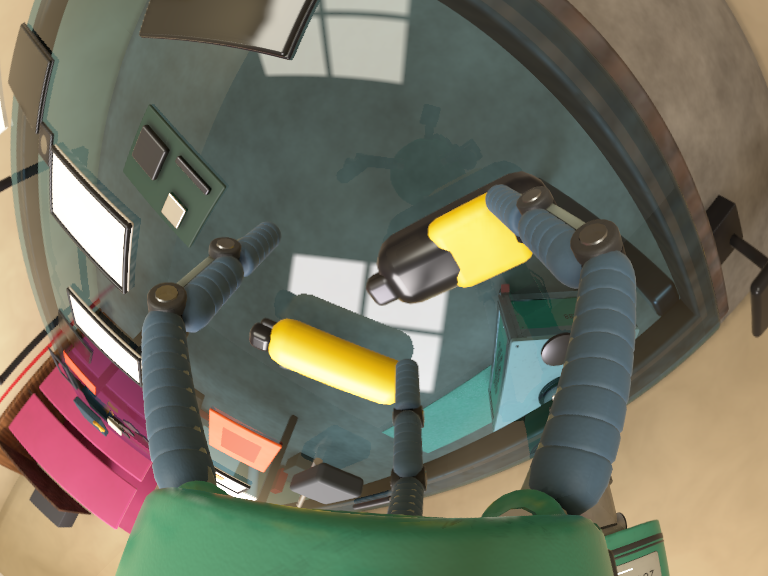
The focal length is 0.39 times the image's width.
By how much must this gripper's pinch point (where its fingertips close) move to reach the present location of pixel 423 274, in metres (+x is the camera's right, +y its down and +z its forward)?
(0.022, -0.001, 0.022)

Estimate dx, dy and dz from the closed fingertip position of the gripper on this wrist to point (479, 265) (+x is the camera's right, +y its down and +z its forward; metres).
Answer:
(0.056, -0.006, 0.013)

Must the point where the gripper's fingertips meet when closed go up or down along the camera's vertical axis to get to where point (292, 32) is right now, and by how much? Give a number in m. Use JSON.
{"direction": "up", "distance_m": 0.169}

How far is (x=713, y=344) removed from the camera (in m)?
0.96

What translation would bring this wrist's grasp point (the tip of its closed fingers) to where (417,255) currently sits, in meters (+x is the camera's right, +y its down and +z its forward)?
(0.017, -0.013, 0.018)

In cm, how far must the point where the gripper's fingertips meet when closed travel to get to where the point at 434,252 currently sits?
3.4

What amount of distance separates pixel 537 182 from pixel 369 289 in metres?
0.13

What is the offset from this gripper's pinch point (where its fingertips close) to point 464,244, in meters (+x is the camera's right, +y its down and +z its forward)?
(0.045, -0.019, 0.007)

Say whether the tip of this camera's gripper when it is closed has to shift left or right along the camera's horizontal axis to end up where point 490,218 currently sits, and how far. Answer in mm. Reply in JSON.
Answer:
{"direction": "right", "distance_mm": 58}

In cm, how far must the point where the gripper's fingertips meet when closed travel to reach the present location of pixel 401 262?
2.5

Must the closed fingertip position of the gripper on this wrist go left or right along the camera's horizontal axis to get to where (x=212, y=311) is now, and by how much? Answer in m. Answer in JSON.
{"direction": "left", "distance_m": 0.065}

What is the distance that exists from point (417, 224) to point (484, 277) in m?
0.06

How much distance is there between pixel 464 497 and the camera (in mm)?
2002

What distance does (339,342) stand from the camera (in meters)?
0.28

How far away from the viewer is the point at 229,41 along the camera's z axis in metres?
0.15

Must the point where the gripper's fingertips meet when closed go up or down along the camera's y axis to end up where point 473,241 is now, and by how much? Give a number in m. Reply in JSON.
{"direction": "up", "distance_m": 0.020}

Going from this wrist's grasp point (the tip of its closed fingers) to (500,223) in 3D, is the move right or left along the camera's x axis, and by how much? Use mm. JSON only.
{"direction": "right", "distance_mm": 65}

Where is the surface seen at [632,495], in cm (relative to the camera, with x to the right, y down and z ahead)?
(138.1, 115.3, 95.2)

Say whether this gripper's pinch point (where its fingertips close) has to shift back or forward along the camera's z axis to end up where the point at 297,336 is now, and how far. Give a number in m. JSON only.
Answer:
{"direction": "forward", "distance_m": 0.096}

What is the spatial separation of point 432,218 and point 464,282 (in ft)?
0.15
